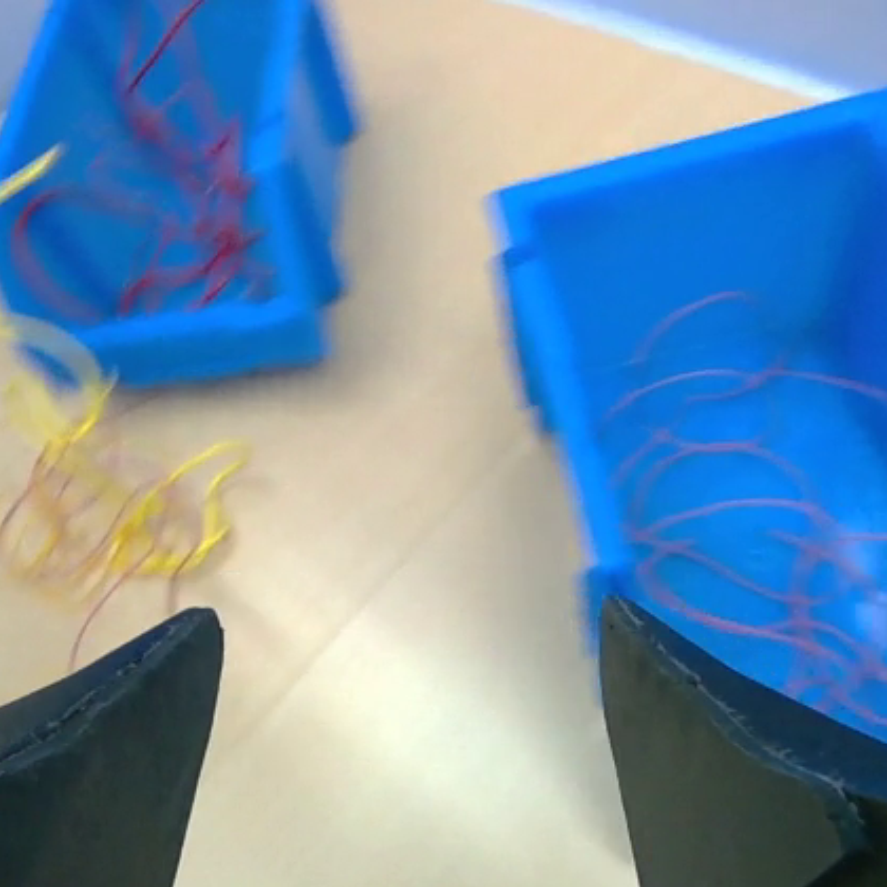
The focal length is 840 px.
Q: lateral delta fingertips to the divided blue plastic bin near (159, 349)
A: Should be 13.1 cm to the left.
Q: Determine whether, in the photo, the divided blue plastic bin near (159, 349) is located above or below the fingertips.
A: The divided blue plastic bin near (159, 349) appears above the fingertips in the photo.
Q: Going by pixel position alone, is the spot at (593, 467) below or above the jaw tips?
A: The spot at (593, 467) appears above the jaw tips in the photo.
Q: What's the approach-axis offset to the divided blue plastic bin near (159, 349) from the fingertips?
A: I'd say 24.5 cm.
